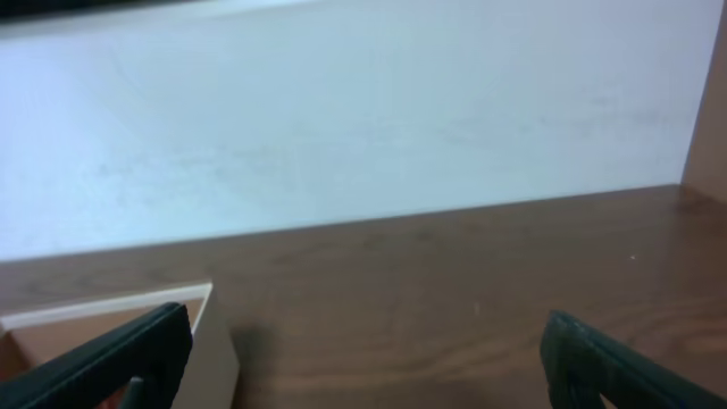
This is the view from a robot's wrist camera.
Prompt: Say how much deeper the surface at (191, 32) sits than the surface at (686, 276). I need it in inches. Leave out the unit.
Response: 4.0

Prompt: What's the camera's distance to the surface at (476, 17)? I need it in inches. Leave out the unit.
Response: 20.2

Prompt: Out of the surface at (342, 295) and the surface at (674, 145), which one is the farther away?
Response: surface at (674, 145)

Prompt: If you stretched a string from the surface at (686, 276) straight to the surface at (670, 36), how long would it be? I need it in inches. Leave out the unit.
Response: 14.0

Prompt: Compute the depth of the surface at (325, 88) in camera coordinates. I need it in inches. Leave out the unit.
Response: 21.5

Prompt: Next, the distance between the surface at (325, 88) and the surface at (674, 145). I need it in inches. Leave out the unit.
Response: 22.5

